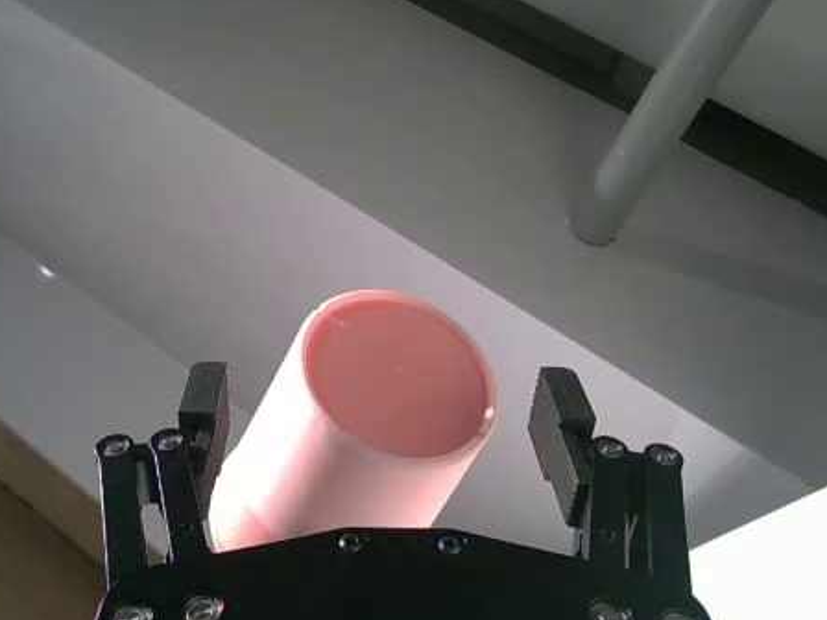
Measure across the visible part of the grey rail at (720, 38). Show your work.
Physical size ≈ 4.4 cm
Edge pixels: (692, 19), (739, 51)
Size in the image = √((739 − 692)² + (51 − 19)²) = 57 px
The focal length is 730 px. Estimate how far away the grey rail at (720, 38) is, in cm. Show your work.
Distance = focal length × physical size ÷ size in the image = 730 × 4.4 ÷ 57 = 56.4 cm
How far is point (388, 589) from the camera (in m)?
0.11
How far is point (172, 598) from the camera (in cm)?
10.8
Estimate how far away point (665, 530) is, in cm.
13.2
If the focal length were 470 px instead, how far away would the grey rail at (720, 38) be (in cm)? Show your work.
Distance = focal length × physical size ÷ size in the image = 470 × 4.4 ÷ 57 = 36.3 cm
